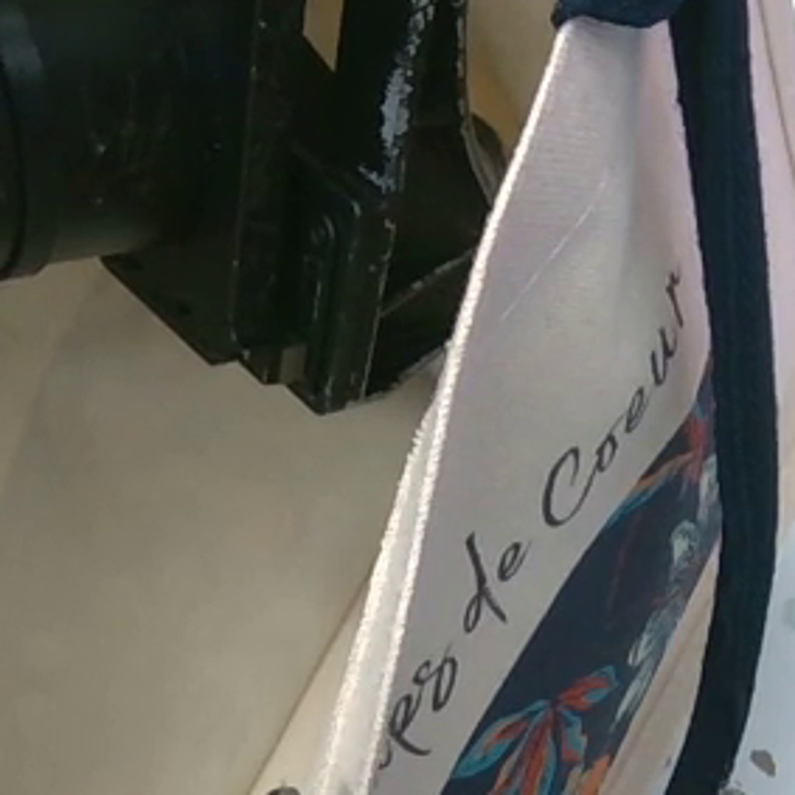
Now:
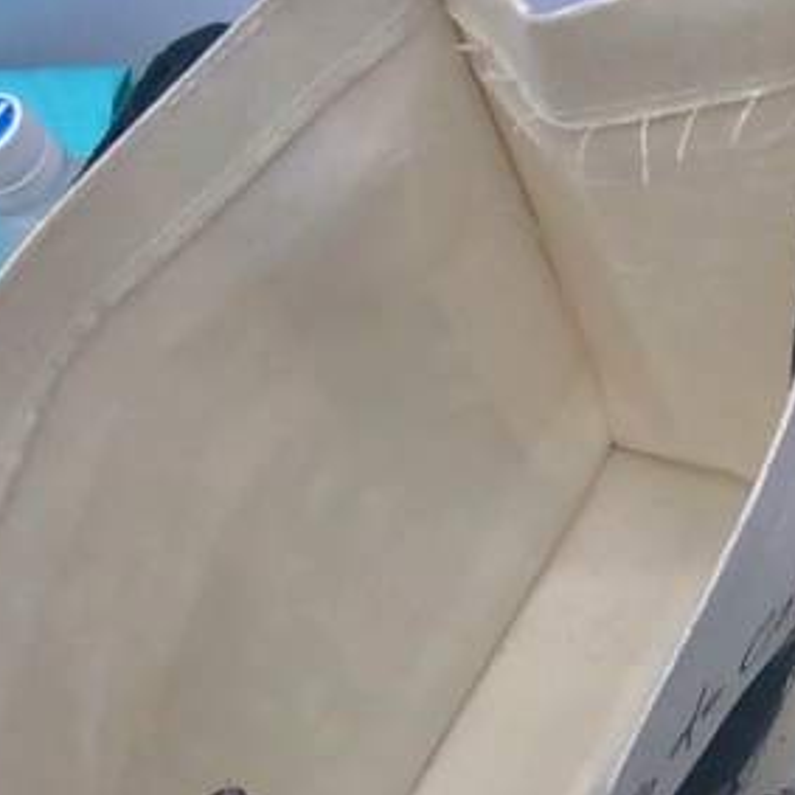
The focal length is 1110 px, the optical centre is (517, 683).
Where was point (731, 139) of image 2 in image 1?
out of view
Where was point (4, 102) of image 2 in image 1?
out of view
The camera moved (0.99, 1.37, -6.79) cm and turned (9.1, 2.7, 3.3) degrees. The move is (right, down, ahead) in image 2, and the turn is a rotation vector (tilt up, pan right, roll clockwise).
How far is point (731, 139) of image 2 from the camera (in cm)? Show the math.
In image 1: out of view, so can't triangulate
Depth ≈ 26.5 cm
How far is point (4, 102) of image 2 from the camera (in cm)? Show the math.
In image 1: out of view, so can't triangulate
Depth ≈ 36.0 cm
